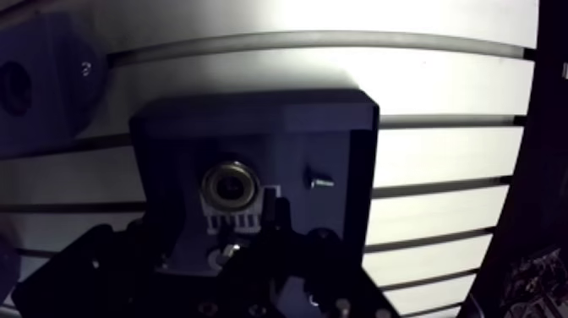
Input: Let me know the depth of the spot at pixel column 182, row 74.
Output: 17.0 cm.
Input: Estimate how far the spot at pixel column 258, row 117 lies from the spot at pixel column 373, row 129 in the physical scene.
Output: 5.7 cm.
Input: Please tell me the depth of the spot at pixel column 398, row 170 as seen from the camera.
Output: 20.3 cm.
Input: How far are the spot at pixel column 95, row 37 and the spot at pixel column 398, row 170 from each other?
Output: 20.6 cm.
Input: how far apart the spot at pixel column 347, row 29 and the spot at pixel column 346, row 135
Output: 6.1 cm.
